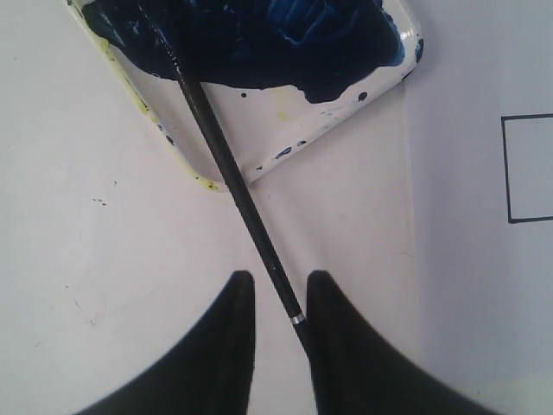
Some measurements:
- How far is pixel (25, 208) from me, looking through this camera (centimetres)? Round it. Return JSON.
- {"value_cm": 28}
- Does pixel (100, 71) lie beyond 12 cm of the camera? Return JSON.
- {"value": true}
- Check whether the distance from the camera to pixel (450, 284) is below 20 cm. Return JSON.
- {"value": false}
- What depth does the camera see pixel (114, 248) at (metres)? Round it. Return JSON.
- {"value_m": 0.28}
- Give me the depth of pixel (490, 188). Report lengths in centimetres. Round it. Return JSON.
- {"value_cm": 32}
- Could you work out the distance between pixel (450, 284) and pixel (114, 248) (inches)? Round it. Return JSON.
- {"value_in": 9}
